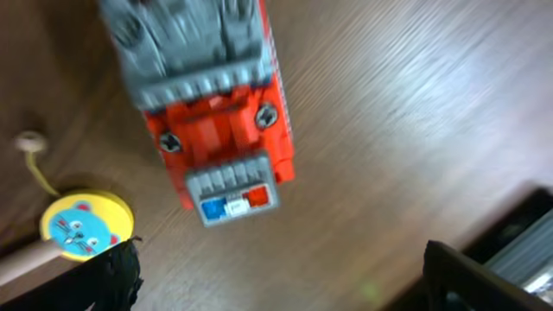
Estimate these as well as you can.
depth of the spot at pixel (x=58, y=202)
(1) 10.8 in
(2) 17.9 in
(3) 6.5 in
-> 3
Tell me the distance between the camera and the spot at pixel (x=324, y=149).
(1) 7.7 in
(2) 4.2 in
-> 1
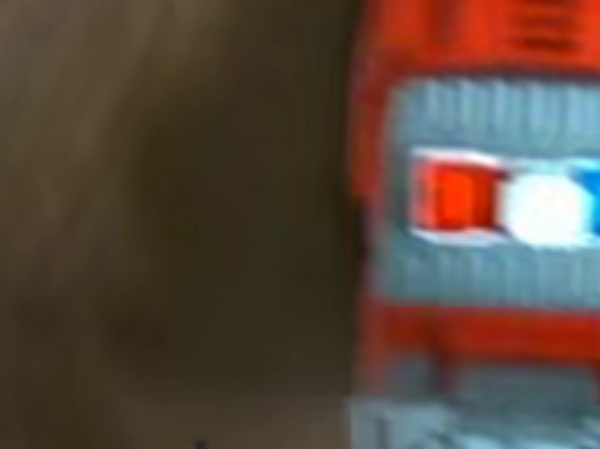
depth of the spot at pixel (x=280, y=179)
(1) 10.7 in
(2) 7.2 in
-> 2
Tell me the distance between the camera and the spot at pixel (x=157, y=47).
(1) 7.1 in
(2) 2.6 in
(3) 11.7 in
(4) 4.3 in
-> 1
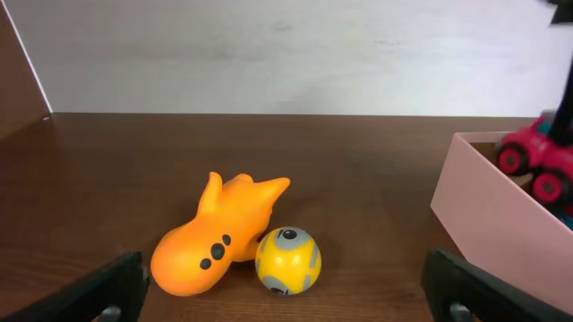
depth of the spot at pixel (x=21, y=158)
(1) 1.9 in
(2) 18.4 in
(3) 8.6 in
(4) 4.0 in
-> 2
Tell me the distance between the camera and the spot at pixel (x=235, y=88).
(1) 23.5 in
(2) 43.9 in
-> 1
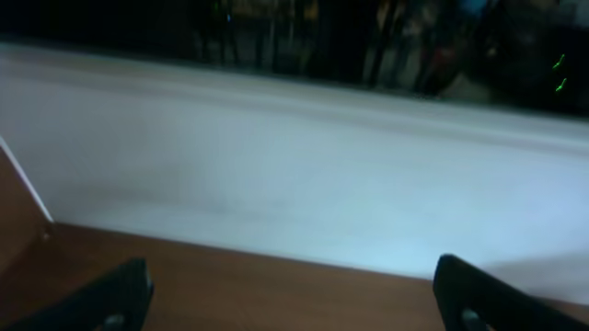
depth of the spot at pixel (x=523, y=231)
(1) 13.2 in
(2) 21.4 in
-> 2
Tell me the distance between the camera and the spot at pixel (x=34, y=289).
(1) 9.1 in
(2) 14.2 in
(3) 5.8 in
(4) 22.1 in
-> 4
